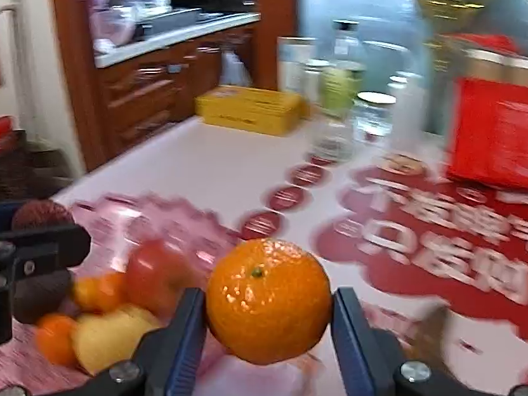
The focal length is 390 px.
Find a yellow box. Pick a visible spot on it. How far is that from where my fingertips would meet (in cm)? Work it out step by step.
Where the fingertips would meet: at (271, 303), depth ≈ 12.9 cm
Yellow box: at (254, 110), depth ≈ 68.7 cm
Forward = object depth − fingertip depth = 68.7 − 12.9 = 55.8 cm
Right of the fingertips ≈ -2.7 cm
Down from the fingertips ≈ -19.2 cm
Straight-line distance = √(forward² + right² + down²) = √(55.8² + (-2.7)² + (-19.2)²) = 59.1 cm
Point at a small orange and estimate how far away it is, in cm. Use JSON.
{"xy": [52, 334], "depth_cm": 27.7}
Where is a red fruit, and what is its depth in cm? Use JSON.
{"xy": [158, 273], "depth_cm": 30.3}
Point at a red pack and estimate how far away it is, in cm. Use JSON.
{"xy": [514, 136], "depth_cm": 47.9}
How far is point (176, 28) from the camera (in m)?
1.675
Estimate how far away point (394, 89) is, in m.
0.611
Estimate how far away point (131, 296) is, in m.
0.307
